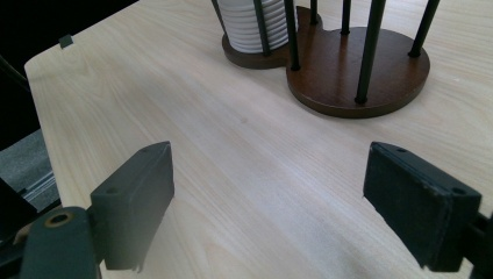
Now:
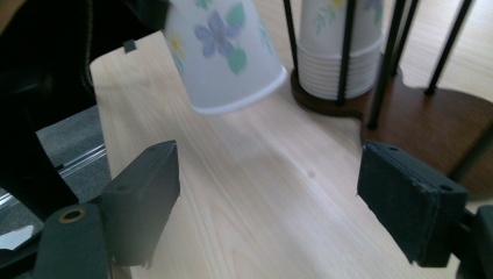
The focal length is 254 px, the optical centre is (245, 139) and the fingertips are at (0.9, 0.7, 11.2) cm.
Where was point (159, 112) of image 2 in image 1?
[98, 94]
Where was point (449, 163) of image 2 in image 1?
[364, 90]
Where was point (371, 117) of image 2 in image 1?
[292, 59]
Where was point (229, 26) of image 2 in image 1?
out of view
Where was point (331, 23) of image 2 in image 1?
out of view
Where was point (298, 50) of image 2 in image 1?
[220, 10]
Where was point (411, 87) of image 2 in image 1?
[328, 31]
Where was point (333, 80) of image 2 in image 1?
[254, 32]
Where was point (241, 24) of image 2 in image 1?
out of view
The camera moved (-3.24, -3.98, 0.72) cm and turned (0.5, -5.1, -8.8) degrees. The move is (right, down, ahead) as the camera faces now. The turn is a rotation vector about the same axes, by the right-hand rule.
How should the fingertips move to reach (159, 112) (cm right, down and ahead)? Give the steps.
Match in image 1: (98, 94)
Lens distortion: small
Corrected for the turn = (98, 94) rotated by (-0.5, 5.1, 8.8) degrees = (135, 79)
Parallax in y = 79 - 112 = -33 px
Pixels from centre = 79 - 139 = -60 px
Depth = (focal length · move down - pixels from centre · move ahead) / parallax = (254 · (-3.98) - (-60) · 0.72) / (-33) = (-1010.92 - (-43.2)) / (-33) = -967.72 / (-33) = 29.3 cm
Right of the camera = (x - centre x) · depth / focal length = (159 - 245) · 29.3 / 254 = -9.9 cm
Down from the camera = (y - centre y) · depth / focal length = (112 - 139) · 29.3 / 254 = -3.1 cm
From the fingertips = (right, down, depth) - fingertips = (-9.9, -3.1, 29.3) - (0.9, 0.7, 11.2) = (-10.8, -3.8, 18.1) cm
Between the fingers? no
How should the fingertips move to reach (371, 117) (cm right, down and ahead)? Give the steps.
Match in image 1: (292, 59)
Lens distortion: small
Corrected for the turn = (292, 59) rotated by (-0.5, 5.1, 8.8) degrees = (327, 70)
Parallax in y = 70 - 117 = -47 px
Pixels from centre = 70 - 139 = -69 px
Depth = (focal length · move down - pixels from centre · move ahead) / parallax = (254 · (-3.98) - (-69) · 0.72) / (-47) = (-1010.92 - (-49.68)) / (-47) = -961.24 / (-47) = 20.5 cm
Right of the camera = (x - centre x) · depth / focal length = (371 - 245) · 20.5 / 254 = 10.2 cm
Down from the camera = (y - centre y) · depth / focal length = (117 - 139) · 20.5 / 254 = -1.8 cm
From the fingertips = (right, down, depth) - fingertips = (10.2, -1.8, 20.5) - (0.9, 0.7, 11.2) = (9.3, -2.5, 9.3) cm
Between the fingers? no
